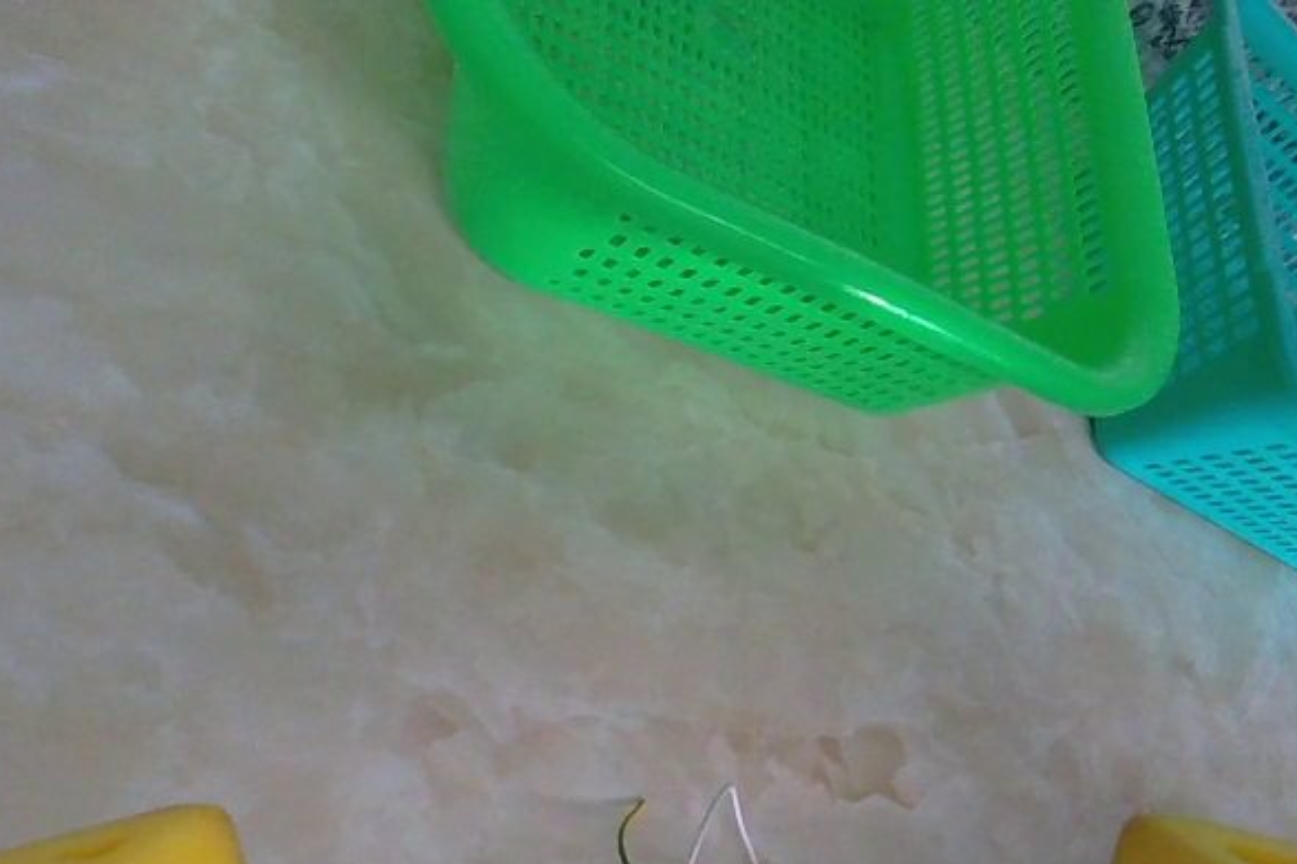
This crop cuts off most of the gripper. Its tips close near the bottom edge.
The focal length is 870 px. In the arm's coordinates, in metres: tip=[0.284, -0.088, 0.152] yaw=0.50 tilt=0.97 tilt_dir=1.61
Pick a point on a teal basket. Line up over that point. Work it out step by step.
Teal basket: at (1264, 429)
Spot straight below the gripper: (349, 862)
Offset right in the image ≈ 0.316 m
Offset up in the image ≈ 0.169 m
Image right, in the arm's axes = (cos(yaw), sin(yaw)) = (cos(0.50), sin(0.50)) = (0.878, 0.479)
Image up, in the arm's axes = (-sin(yaw), cos(yaw)) = (-0.479, 0.878)
Move = offset right · image right + offset up · image up = 0.316 · (0.878, 0.479) + 0.169 · (-0.479, 0.878) = (0.196, 0.300) m
New position = tip + move = (0.284, -0.088) + (0.196, 0.300) = (0.480, 0.212) m
Length of the move = √(0.196² + 0.300²) = 0.358 m
Lined up to begin with (within 0.02 m)? 0.358 ≥ 0.02, so no
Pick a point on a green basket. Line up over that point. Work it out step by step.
Green basket: at (891, 204)
Spot straight below the gripper: (349, 862)
Offset right in the image ≈ 0.190 m
Offset up in the image ≈ 0.275 m
Image right, in the arm's axes = (cos(yaw), sin(yaw)) = (cos(0.50), sin(0.50)) = (0.878, 0.479)
Image up, in the arm's axes = (-sin(yaw), cos(yaw)) = (-0.479, 0.878)
Move = offset right · image right + offset up · image up = 0.190 · (0.878, 0.479) + 0.275 · (-0.479, 0.878) = (0.035, 0.332) m
New position = tip + move = (0.284, -0.088) + (0.035, 0.332) = (0.319, 0.244) m
Length of the move = √(0.035² + 0.332²) = 0.334 m
Lined up to begin with (within 0.02 m)? 0.334 ≥ 0.02, so no
